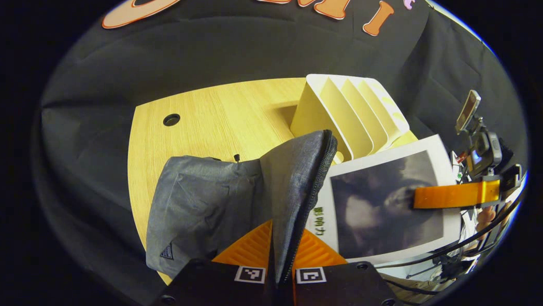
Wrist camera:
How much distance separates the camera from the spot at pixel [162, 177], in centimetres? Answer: The camera is 29.2 cm from the spot at pixel [162, 177].
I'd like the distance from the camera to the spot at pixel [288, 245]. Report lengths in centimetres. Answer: 9.1 cm or so.
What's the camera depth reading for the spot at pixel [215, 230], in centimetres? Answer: Close to 26.9 cm.
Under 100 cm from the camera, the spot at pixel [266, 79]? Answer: yep
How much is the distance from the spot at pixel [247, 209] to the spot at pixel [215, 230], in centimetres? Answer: Around 8.0 cm.
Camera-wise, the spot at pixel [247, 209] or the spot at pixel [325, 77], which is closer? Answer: The spot at pixel [247, 209] is closer to the camera.
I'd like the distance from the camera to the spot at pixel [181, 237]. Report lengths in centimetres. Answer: About 23.2 cm.
